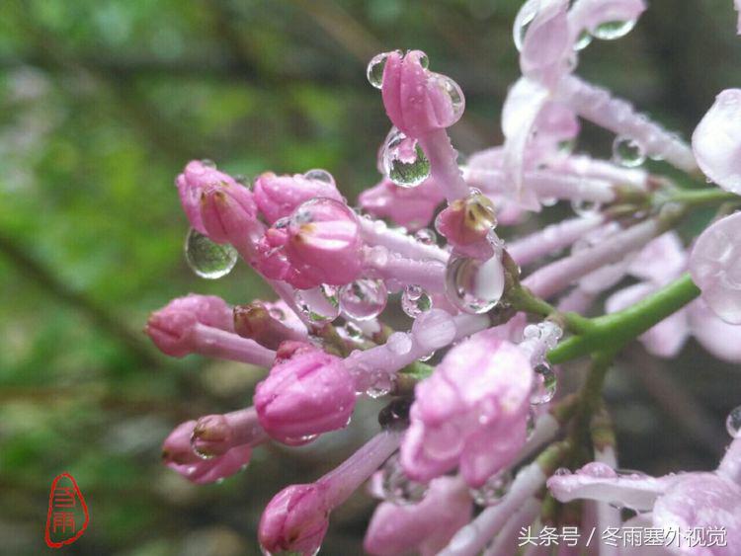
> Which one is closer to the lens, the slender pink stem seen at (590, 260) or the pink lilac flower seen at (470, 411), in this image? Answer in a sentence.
The slender pink stem seen at (590, 260) and the pink lilac flower seen at (470, 411) differ in depth, and the closer of them is the pink lilac flower.
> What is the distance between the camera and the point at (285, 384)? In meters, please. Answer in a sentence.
The z-distance from the camera to the point at (285, 384) is 0.07 meters.
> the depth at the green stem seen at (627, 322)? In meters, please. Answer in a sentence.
Seen from the camera, the green stem seen at (627, 322) lies at a depth of 0.08 meters.
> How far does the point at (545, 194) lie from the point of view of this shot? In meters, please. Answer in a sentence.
The camera is separated from the point at (545, 194) by 0.09 meters.
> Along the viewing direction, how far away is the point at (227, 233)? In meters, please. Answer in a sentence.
From the lens, the point at (227, 233) is about 0.08 meters away.
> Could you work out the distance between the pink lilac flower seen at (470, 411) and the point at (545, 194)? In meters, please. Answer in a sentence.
The actual distance between the pink lilac flower seen at (470, 411) and the point at (545, 194) is close to 0.03 meters.
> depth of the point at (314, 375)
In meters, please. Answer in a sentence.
Measured from the camera, the point at (314, 375) is 0.07 meters away.
